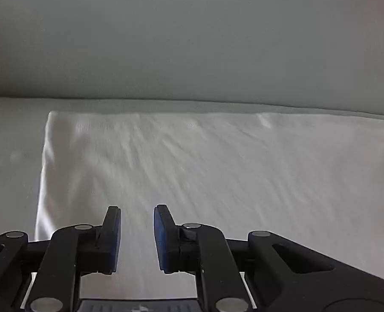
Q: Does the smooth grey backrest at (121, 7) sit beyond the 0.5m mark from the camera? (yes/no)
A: No
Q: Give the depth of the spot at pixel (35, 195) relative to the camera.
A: Around 0.226m
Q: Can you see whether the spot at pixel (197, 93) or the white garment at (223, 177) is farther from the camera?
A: The spot at pixel (197, 93)
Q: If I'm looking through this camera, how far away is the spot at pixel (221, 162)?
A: Around 0.280m
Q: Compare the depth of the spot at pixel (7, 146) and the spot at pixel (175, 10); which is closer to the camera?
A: The spot at pixel (7, 146)
